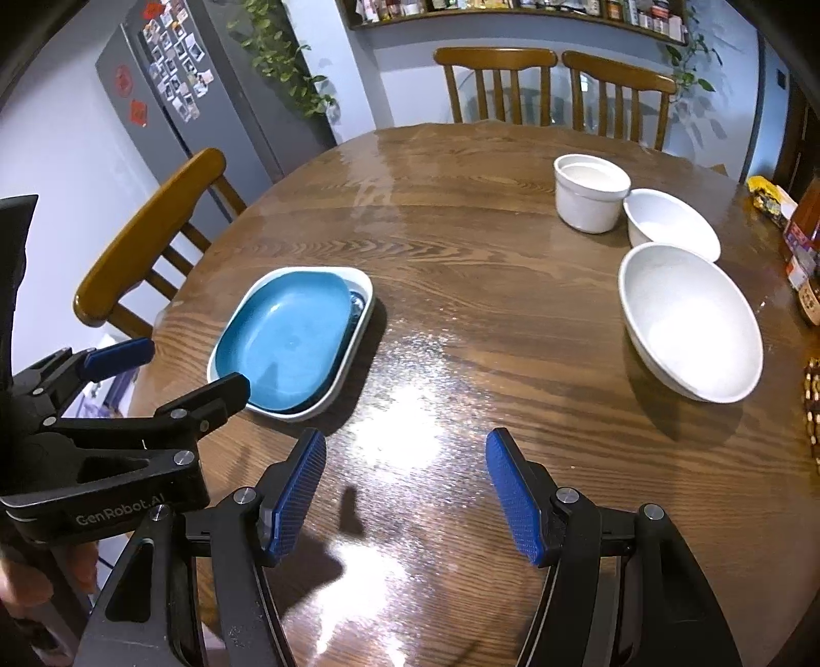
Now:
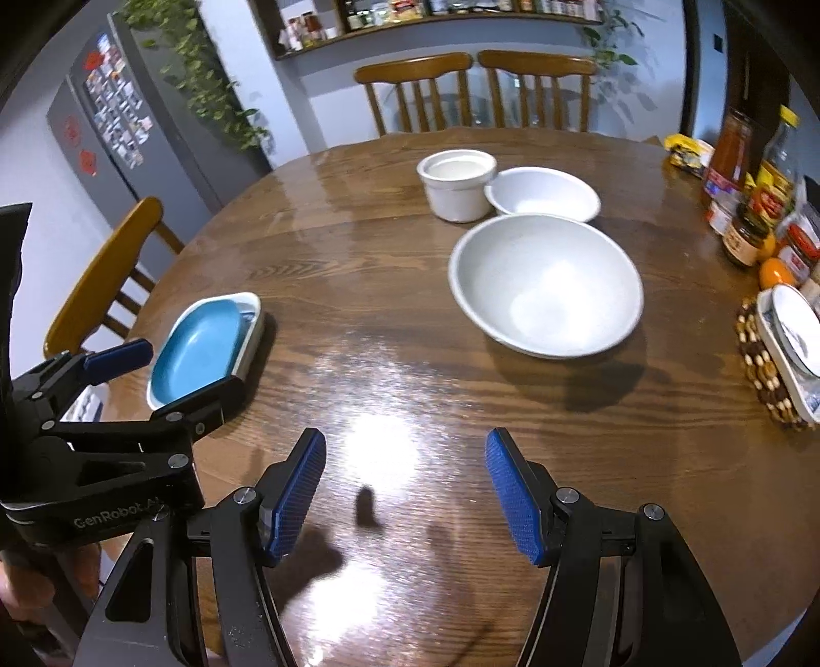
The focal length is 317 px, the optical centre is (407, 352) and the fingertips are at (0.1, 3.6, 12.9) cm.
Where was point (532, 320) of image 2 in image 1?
[666, 352]
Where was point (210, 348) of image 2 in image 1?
[299, 324]
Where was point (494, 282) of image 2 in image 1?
[638, 306]
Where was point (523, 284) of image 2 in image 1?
[657, 313]
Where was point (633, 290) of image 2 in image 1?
[755, 347]
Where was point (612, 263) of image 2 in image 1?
[737, 312]
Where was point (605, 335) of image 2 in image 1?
[731, 386]
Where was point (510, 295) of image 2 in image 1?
[648, 321]
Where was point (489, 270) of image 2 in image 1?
[636, 292]
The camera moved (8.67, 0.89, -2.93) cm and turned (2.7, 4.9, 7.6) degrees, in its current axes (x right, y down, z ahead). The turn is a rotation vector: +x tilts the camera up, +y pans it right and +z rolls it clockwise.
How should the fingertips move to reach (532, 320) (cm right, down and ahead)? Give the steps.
Match in image 1: (666, 352)
Lens distortion: too large to triangulate
Estimated depth ≈ 23.4 cm
Right of the camera ≈ 9.7 cm
Down from the camera ≈ -2.5 cm
From the fingertips = (right, down, depth) - fingertips = (9.7, -2.5, 23.4) - (0.1, 3.6, 12.9) = (9.6, -6.1, 10.5) cm
Between the fingers? no
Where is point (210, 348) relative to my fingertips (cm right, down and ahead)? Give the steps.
Match in image 1: (299, 324)
Lens distortion: too large to triangulate
Estimated depth ≈ 28.8 cm
Right of the camera ≈ -20.7 cm
Down from the camera ≈ -0.4 cm
From the fingertips = (right, down, depth) - fingertips = (-20.7, -0.4, 28.8) - (0.1, 3.6, 12.9) = (-20.8, -4.0, 15.9) cm
Between the fingers? no
